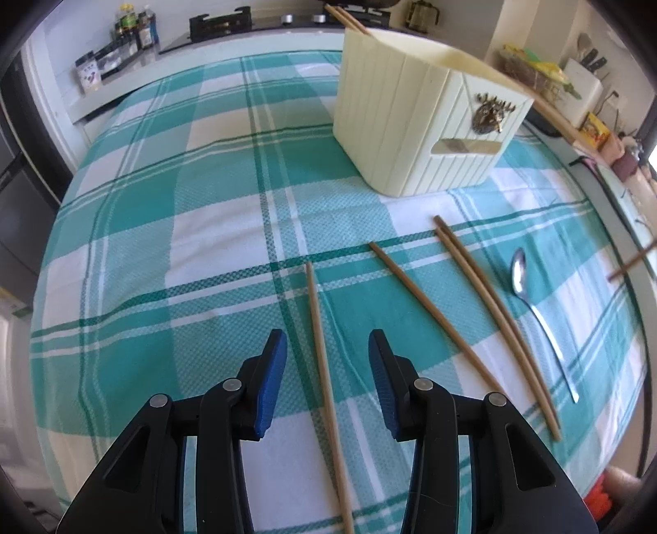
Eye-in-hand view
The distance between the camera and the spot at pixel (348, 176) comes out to 8.6 inches.
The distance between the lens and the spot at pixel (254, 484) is 4.1 inches.
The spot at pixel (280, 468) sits 4.4 inches from the camera.
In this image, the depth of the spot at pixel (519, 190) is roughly 9.7 inches.
